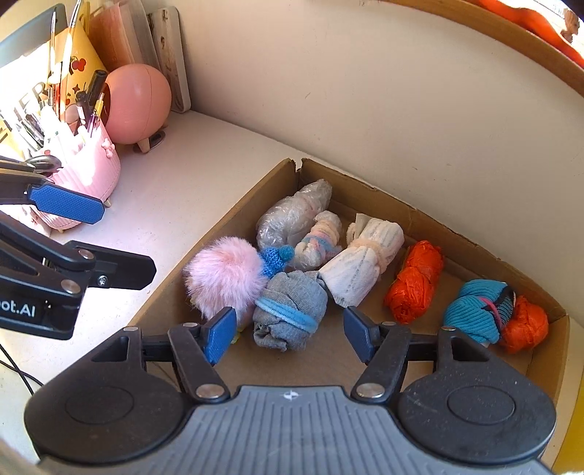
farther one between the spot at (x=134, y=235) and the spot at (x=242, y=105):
spot at (x=242, y=105)
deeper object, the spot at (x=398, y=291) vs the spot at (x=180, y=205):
spot at (x=180, y=205)
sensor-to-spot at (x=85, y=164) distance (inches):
9.9
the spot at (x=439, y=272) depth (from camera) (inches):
9.2
